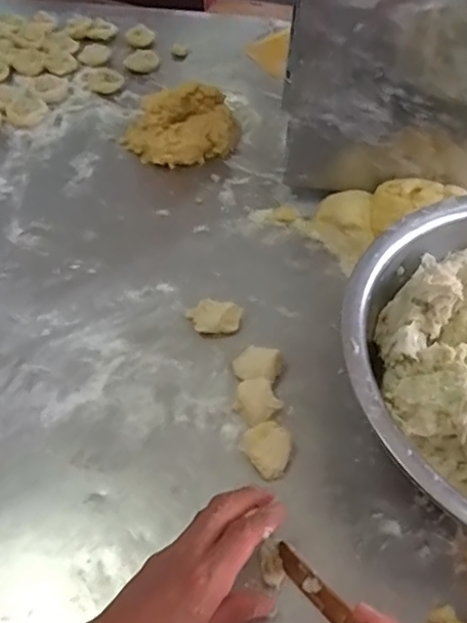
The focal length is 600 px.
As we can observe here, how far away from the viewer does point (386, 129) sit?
2.265 ft

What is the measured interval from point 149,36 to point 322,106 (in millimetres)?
526

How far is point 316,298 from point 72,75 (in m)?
0.610

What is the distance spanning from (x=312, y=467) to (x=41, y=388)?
283 millimetres

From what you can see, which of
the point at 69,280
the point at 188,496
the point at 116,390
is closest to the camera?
the point at 188,496

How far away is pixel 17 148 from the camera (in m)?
0.884

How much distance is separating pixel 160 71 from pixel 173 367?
2.033ft

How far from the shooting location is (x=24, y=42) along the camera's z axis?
41.04 inches

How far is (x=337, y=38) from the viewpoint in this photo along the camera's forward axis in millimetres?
620

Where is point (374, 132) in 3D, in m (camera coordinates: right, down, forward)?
(0.164, -0.208, 0.691)

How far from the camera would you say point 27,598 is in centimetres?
48.3

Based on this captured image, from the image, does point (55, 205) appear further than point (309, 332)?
Yes

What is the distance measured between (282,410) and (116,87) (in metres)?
0.635

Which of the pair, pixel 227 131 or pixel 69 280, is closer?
pixel 69 280

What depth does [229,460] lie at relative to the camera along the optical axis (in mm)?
568

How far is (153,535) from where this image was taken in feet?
1.719

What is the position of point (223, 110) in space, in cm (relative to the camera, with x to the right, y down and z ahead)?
(-1.4, -28.4, 84.3)

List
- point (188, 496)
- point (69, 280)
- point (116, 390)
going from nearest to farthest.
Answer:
point (188, 496) < point (116, 390) < point (69, 280)

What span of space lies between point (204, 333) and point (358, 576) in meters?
0.284

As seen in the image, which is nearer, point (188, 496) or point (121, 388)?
point (188, 496)

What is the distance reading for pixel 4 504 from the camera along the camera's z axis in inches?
21.06

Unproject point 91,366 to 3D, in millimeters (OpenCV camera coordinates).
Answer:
(-148, 57, 629)

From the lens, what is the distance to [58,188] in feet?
2.682
